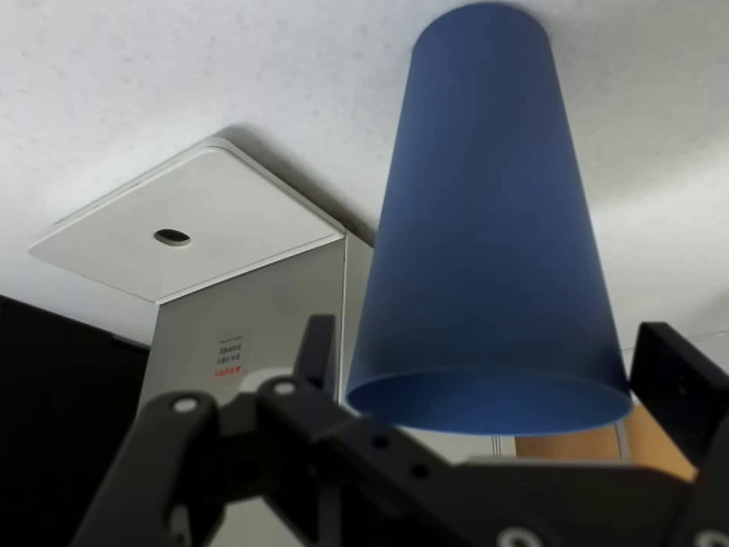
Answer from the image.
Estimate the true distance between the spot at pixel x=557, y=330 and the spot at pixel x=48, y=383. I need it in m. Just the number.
0.477

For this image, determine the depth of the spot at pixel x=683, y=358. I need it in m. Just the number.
0.132

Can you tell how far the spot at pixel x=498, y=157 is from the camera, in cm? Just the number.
16.1

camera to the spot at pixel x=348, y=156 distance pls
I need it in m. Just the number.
0.299

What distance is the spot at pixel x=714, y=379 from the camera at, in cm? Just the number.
12.3

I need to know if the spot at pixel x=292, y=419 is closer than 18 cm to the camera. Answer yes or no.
yes

